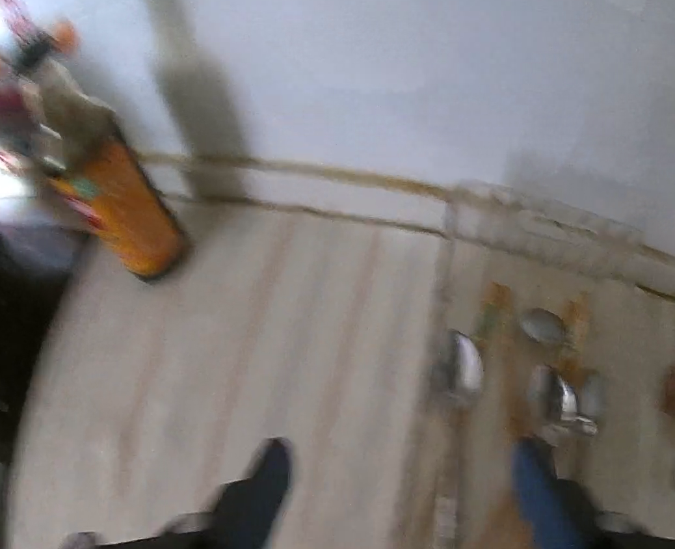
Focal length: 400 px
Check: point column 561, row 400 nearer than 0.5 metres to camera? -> yes
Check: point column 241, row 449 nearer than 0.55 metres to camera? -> yes
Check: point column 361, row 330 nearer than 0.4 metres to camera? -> yes
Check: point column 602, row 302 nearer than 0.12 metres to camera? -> no
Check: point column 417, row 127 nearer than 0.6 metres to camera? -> yes
